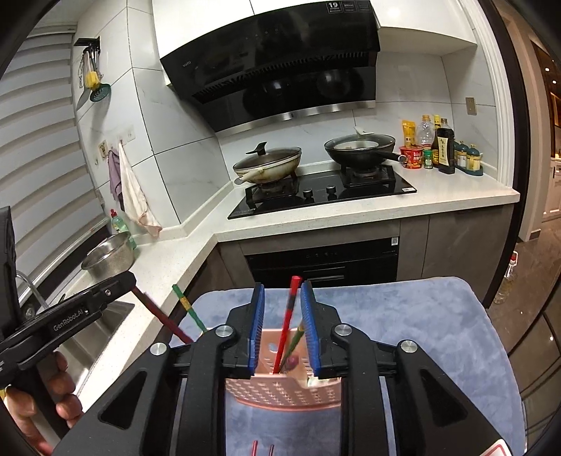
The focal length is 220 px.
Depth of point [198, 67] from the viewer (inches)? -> Roughly 26.0 in.
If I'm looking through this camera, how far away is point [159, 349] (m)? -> Roughly 0.063 m.
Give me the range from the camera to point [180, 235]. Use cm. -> Roughly 82.2 cm.
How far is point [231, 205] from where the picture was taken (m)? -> Roughly 1.024 m.
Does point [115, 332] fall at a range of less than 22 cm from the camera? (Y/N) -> N.
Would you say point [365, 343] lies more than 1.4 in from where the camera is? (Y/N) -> Y.
